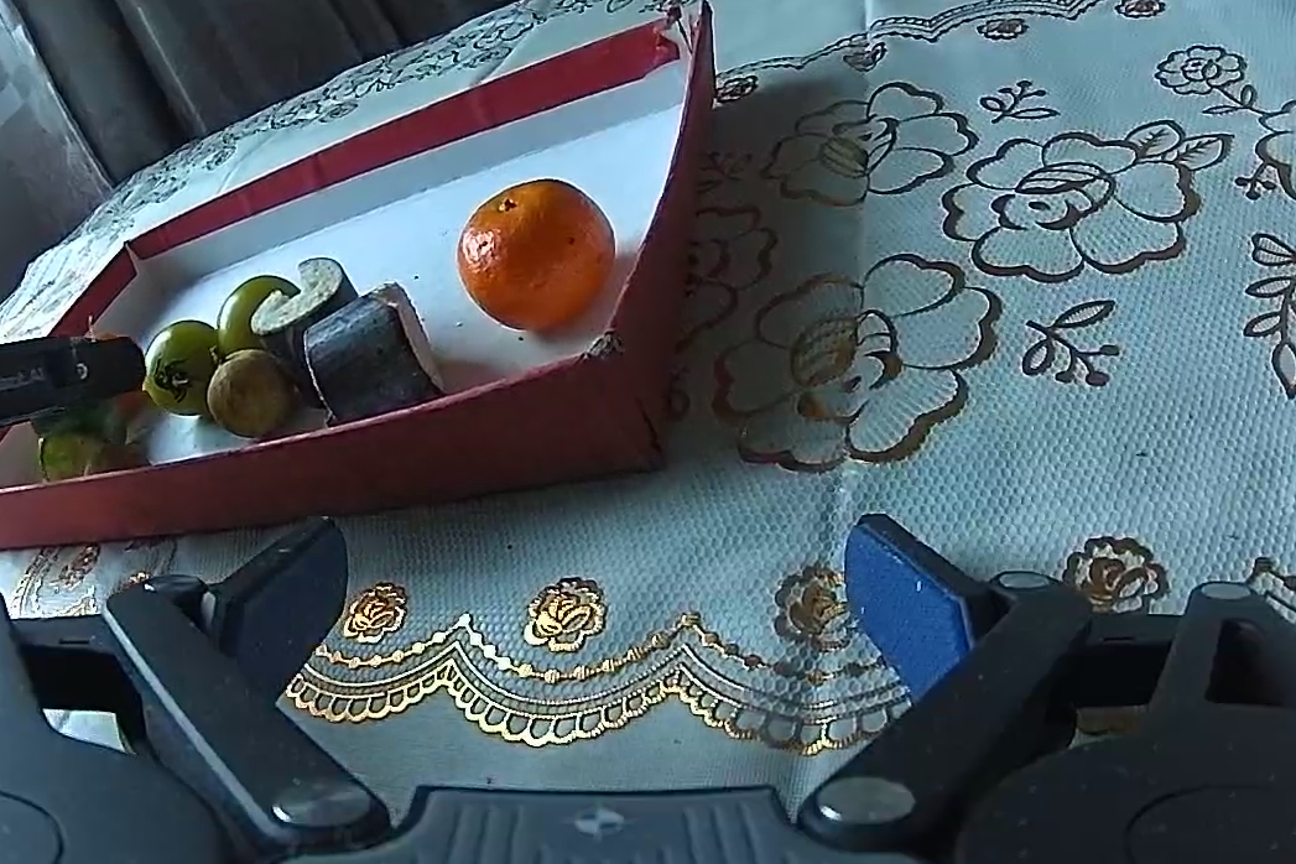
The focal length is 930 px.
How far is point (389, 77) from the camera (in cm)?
59.7
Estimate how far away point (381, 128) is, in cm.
38.3
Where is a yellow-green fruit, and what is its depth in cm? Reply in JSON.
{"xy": [249, 399], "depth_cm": 27.7}
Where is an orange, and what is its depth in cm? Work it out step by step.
Position in the image: (539, 248)
Opposite edges: (481, 308), (590, 199)
Size in pixels = √((590 - 481)² + (308 - 199)²) = 154 px
True size ≈ 4.2 cm
Depth = focal length · true size / size in pixels = 930 · 4.2 / 154 = 25.4 cm
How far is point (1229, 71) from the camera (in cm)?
22.4
